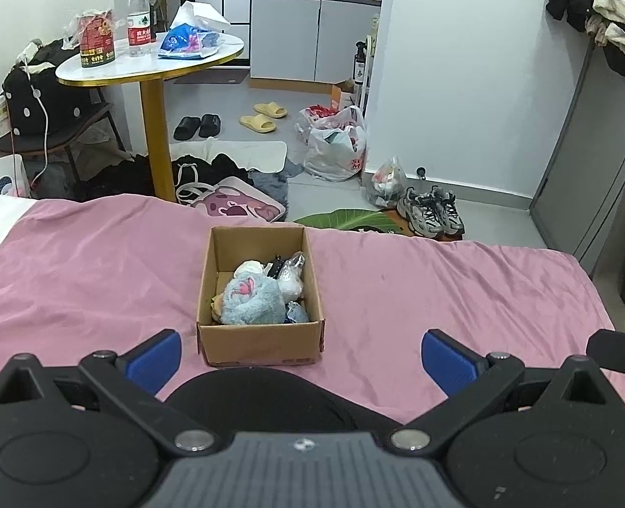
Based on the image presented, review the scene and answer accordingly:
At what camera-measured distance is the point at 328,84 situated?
256.3cm

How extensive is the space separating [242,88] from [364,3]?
3.684 ft

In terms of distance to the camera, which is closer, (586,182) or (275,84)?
(586,182)

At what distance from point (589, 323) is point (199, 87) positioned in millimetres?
2878

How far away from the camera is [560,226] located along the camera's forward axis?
143.7cm

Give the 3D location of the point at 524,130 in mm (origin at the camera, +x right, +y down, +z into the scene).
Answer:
(992, -568, 1444)

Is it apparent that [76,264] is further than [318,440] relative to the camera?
Yes

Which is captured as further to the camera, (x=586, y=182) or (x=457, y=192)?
(x=457, y=192)

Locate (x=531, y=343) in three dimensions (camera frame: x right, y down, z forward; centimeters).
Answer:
(38.2, 15.7, 54.7)

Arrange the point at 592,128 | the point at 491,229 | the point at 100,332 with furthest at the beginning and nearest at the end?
1. the point at 491,229
2. the point at 592,128
3. the point at 100,332

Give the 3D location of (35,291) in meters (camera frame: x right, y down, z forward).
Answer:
(-0.509, 0.073, 0.537)

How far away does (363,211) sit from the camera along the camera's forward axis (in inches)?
61.43

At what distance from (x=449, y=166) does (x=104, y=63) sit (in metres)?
1.483

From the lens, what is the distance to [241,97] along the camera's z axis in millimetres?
2447

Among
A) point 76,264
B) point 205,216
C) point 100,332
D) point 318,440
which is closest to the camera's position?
point 318,440

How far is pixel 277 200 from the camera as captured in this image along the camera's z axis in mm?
1553

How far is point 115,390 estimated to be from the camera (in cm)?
7.3

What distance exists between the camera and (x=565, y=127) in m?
1.378

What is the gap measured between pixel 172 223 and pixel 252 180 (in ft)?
3.231

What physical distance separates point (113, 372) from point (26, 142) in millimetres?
1469

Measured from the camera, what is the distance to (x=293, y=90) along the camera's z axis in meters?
2.581

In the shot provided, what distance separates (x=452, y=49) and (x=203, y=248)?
1268 millimetres

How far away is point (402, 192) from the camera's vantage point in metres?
1.553
